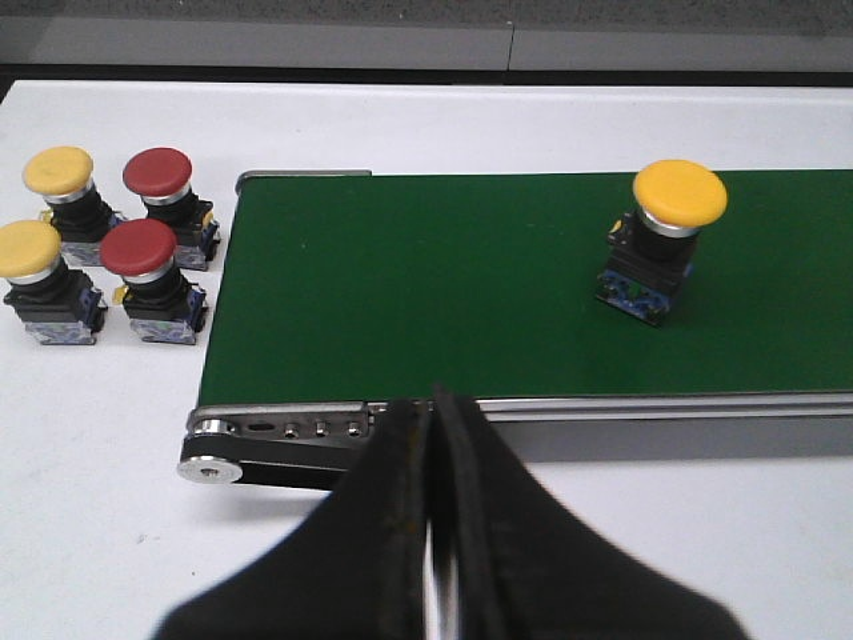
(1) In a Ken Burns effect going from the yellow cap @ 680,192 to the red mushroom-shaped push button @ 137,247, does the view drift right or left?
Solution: left
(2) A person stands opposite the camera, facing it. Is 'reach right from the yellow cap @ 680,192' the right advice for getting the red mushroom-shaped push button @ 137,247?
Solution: yes
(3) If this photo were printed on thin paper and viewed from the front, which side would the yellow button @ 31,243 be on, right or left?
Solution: left
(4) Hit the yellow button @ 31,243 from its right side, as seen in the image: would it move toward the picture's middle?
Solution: no
